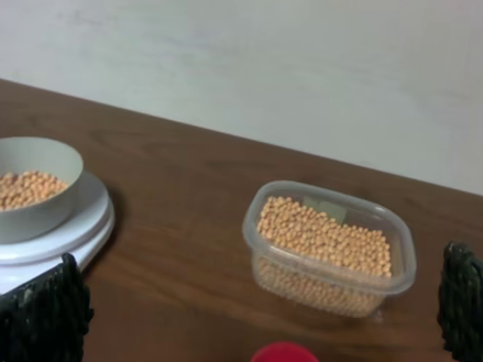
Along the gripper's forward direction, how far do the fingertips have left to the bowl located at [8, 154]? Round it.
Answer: 0.26 m.
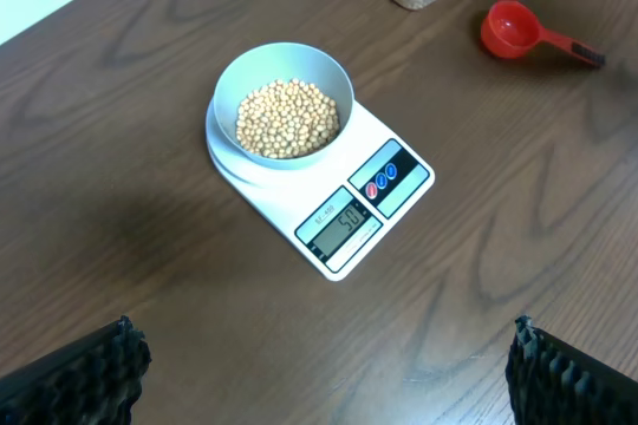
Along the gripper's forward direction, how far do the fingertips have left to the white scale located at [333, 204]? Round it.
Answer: 0.26 m.
